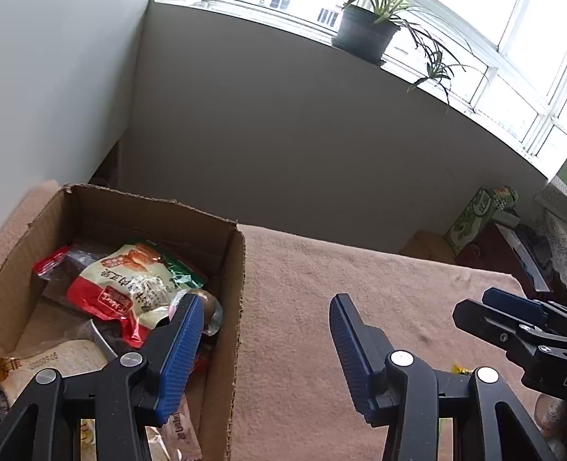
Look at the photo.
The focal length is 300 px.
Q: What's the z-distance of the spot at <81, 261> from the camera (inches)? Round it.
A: The camera is 8 in from the spot at <81, 261>.
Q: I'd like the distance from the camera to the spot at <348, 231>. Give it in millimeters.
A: 979 mm.
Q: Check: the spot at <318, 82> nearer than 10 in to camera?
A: nope
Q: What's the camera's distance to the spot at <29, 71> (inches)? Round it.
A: That's 8 in.
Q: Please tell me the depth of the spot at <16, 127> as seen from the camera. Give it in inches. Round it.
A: Its depth is about 8 in.
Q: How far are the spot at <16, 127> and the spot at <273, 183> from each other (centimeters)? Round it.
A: They're about 66 cm apart.
